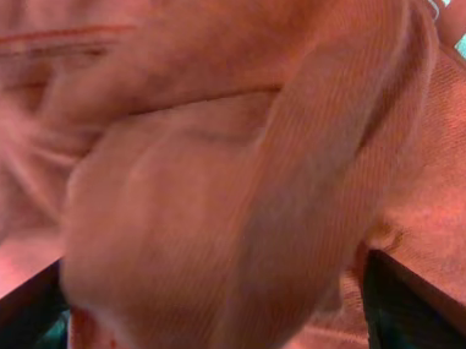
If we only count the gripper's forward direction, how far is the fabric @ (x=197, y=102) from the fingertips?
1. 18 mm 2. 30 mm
1.

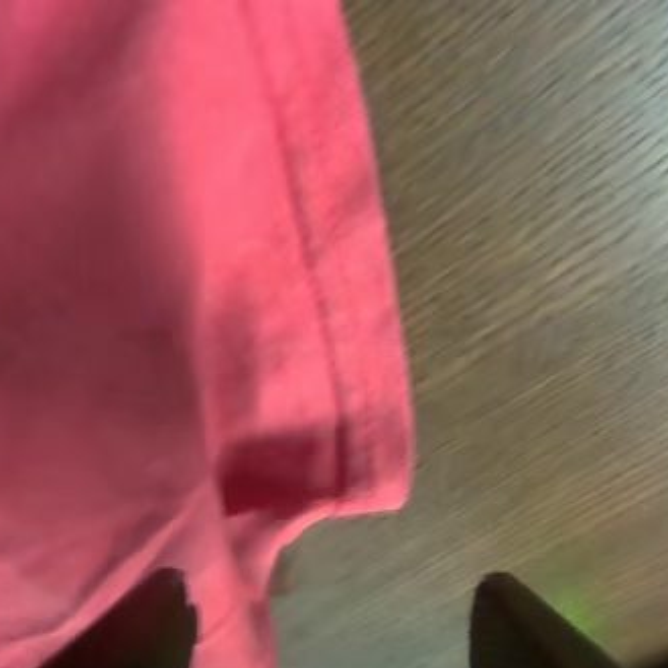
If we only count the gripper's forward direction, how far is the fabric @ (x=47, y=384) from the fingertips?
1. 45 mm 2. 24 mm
1.

